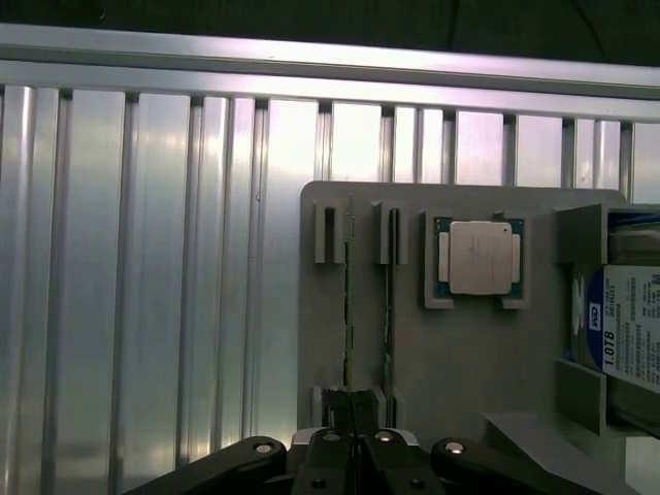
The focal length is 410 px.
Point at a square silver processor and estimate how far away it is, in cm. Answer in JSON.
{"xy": [480, 244], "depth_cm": 23.7}
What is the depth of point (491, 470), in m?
0.091
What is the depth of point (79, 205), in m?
0.245
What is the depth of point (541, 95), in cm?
26.4
